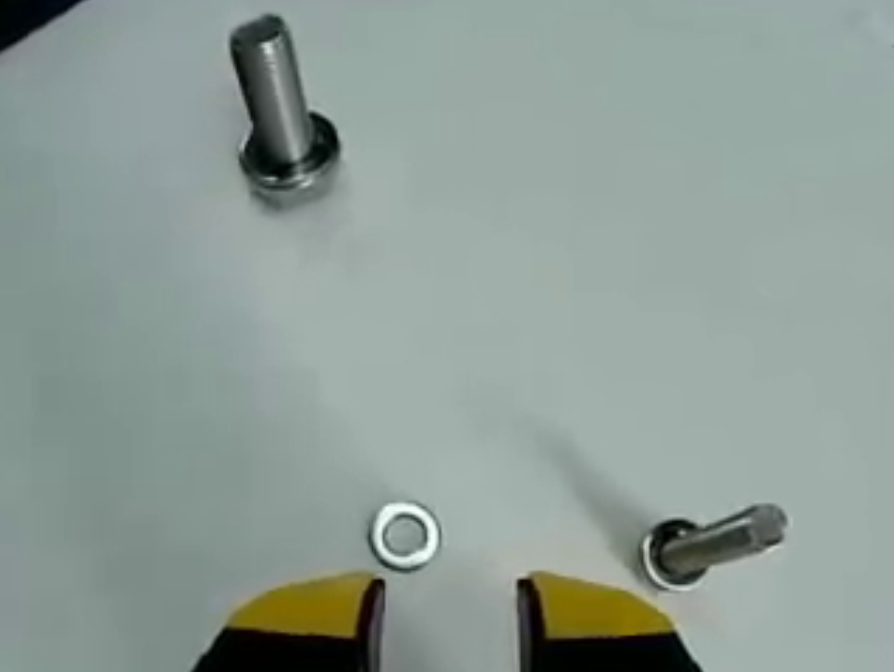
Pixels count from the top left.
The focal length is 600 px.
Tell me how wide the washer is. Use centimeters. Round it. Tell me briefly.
Maybe 2 centimetres.
